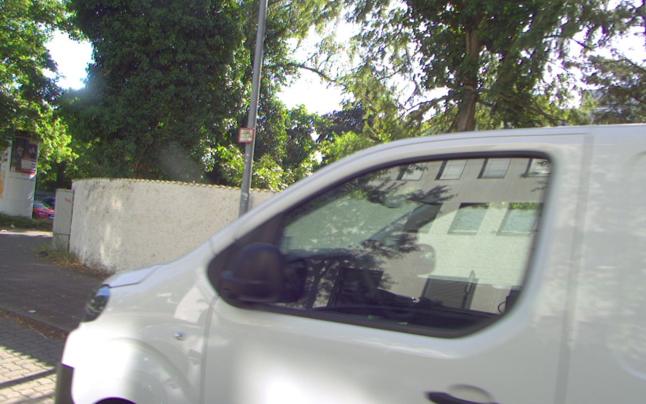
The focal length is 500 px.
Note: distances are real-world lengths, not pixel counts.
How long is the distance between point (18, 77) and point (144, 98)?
13422 millimetres

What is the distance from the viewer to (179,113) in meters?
11.7

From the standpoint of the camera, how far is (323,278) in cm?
181

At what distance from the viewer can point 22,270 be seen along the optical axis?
848 centimetres

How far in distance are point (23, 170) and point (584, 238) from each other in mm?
24120

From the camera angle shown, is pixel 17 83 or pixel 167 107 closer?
pixel 167 107

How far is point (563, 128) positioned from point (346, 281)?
3.34ft

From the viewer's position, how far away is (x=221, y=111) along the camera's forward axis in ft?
40.6

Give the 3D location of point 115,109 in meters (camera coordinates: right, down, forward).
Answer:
(-4.58, -1.95, 10.85)

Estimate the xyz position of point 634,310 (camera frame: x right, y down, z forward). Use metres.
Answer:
(0.77, 0.26, 1.26)

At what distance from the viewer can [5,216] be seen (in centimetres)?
1725

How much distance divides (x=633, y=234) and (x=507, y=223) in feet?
1.18

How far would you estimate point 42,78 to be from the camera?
1894 centimetres

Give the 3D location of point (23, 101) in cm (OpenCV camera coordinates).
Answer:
(-1331, -428, 2177)

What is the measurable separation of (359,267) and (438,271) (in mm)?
609

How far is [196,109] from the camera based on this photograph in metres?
11.8

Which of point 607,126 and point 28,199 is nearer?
point 607,126

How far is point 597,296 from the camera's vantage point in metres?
1.11

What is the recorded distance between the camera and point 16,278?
7.65m

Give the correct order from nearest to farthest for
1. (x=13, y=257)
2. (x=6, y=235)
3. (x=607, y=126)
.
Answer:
(x=607, y=126) < (x=13, y=257) < (x=6, y=235)

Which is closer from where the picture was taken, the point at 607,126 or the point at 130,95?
the point at 607,126

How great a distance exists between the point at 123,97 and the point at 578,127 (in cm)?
1172

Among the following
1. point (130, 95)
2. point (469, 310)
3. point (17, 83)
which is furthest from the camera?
point (17, 83)
